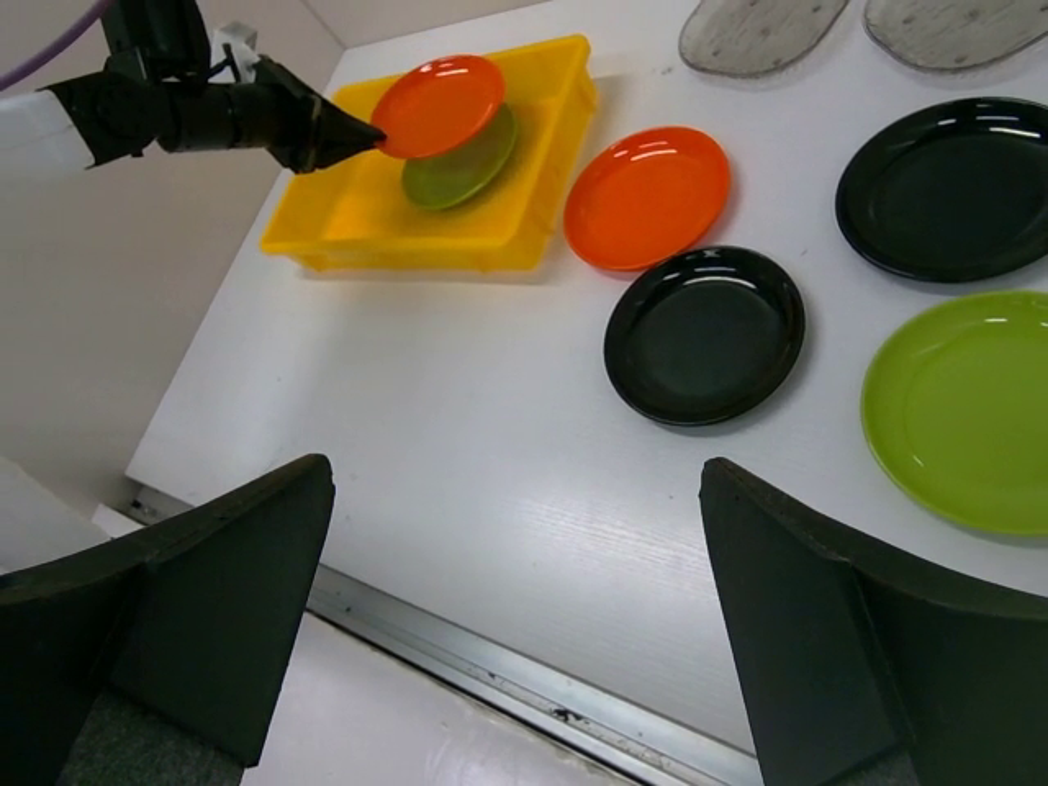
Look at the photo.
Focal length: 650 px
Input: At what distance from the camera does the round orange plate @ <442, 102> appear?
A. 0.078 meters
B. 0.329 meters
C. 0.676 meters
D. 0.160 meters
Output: C
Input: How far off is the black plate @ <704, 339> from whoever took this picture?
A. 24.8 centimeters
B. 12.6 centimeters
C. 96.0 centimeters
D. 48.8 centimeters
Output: D
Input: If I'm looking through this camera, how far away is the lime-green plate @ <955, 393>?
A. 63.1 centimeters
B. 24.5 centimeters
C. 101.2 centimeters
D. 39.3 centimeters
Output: D
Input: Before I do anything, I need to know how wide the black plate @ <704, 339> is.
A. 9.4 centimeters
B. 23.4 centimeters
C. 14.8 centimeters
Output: C
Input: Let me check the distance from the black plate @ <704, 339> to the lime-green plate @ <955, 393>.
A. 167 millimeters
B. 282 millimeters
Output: A
